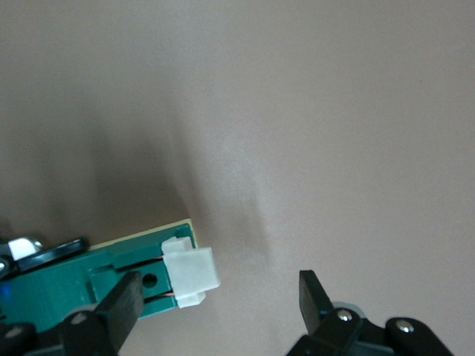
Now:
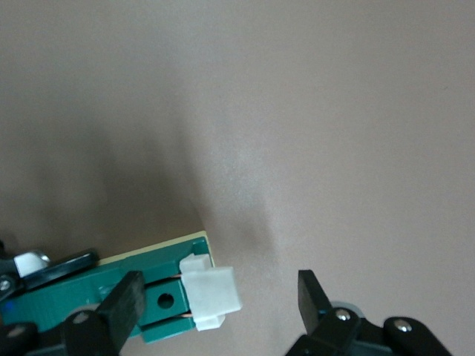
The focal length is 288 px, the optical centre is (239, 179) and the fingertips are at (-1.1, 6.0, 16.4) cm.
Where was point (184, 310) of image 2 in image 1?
[167, 289]
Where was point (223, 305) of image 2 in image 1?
[203, 283]
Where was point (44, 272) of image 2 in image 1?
[37, 256]
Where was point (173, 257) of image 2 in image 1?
[157, 241]
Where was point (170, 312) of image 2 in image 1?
[154, 291]
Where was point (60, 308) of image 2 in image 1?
[51, 289]
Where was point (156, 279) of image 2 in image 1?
[141, 261]
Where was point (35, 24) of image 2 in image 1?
[28, 26]
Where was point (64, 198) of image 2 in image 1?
[57, 190]
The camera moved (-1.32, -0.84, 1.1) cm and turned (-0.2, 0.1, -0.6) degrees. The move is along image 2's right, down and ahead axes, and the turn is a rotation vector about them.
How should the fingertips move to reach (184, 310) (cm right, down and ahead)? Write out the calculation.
Match in image 1: (167, 289)
Lens distortion: small
Without the rotation = (167, 289) rotated by (0.2, -0.1, 0.6) degrees = (165, 287)
Disparity in y = 287 - 310 = -23 px
Pixels from centre = 287 - 179 = 108 px
Depth = (focal length × move down - pixels from centre × move ahead) / disparity = (288 × (-0.84) - 108 × 1.1) / (-23) = (-241.92 - 118.8) / (-23) = -360.72 / (-23) = 15.7 cm
Right of the camera = (x - centre x) × depth / focal length = (184 - 239) × 15.7 / 288 = -3.0 cm
Down from the camera = (y - centre y) × depth / focal length = (310 - 179) × 15.7 / 288 = 7.1 cm
From the fingertips = (right, down, depth) - fingertips = (-3.0, 7.1, 15.7) - (-1.1, 6.0, 16.4) = (-1.9, 1.1, -0.7) cm
If I closed now, would that point be between the fingertips? maybe
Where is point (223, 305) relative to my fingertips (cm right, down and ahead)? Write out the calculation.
Match in image 1: (203, 283)
Lens distortion: small
Without the rotation = (203, 283) rotated by (0.2, -0.1, 0.6) degrees = (201, 282)
Disparity in y = 282 - 305 = -23 px
Pixels from centre = 282 - 179 = 103 px
Depth = (focal length × move down - pixels from centre × move ahead) / disparity = (288 × (-0.84) - 103 × 1.1) / (-23) = (-241.92 - 113.3) / (-23) = -355.22 / (-23) = 15.4 cm
Right of the camera = (x - centre x) × depth / focal length = (223 - 239) × 15.4 / 288 = -0.9 cm
Down from the camera = (y - centre y) × depth / focal length = (305 - 179) × 15.4 / 288 = 6.7 cm
From the fingertips = (right, down, depth) - fingertips = (-0.9, 6.7, 15.4) - (-1.1, 6.0, 16.4) = (0.2, 0.7, -1.0) cm
If I closed now, would that point be between the fingertips? yes
